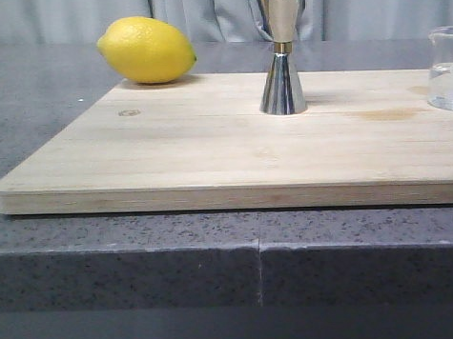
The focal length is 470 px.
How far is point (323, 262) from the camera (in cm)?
24.5
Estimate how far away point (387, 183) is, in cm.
26.8
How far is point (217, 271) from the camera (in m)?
0.25
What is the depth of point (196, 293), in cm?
25.4
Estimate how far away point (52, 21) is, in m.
0.82
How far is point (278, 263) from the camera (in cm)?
24.6
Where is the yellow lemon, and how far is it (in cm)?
(145, 49), 43.7 cm
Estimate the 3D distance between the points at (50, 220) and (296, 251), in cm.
14.3
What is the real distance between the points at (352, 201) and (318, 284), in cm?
5.2
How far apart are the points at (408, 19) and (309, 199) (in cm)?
63.1
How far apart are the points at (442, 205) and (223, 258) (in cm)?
13.0
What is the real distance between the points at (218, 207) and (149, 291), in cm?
5.9
